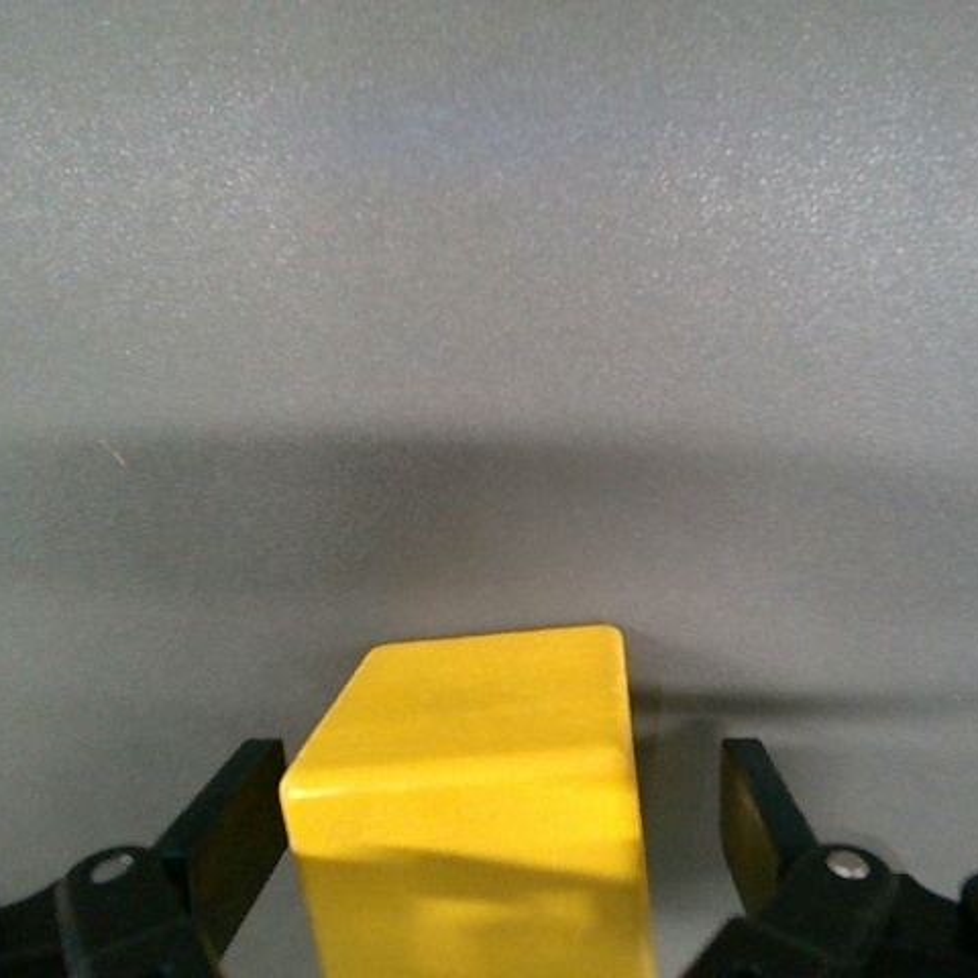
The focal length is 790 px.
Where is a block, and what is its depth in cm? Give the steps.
Pixel: (459, 799)
Edge pixels: (289, 832), (635, 799)
Apparent span = √((635 - 289)² + (832 - 799)²) = 348 px
Actual span ≈ 4.7 cm
Distance = focal length · actual span / apparent span = 790 · 4.7 / 348 = 10.7 cm
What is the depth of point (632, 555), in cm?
15.1
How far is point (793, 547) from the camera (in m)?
0.149
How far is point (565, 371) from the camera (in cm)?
14.5
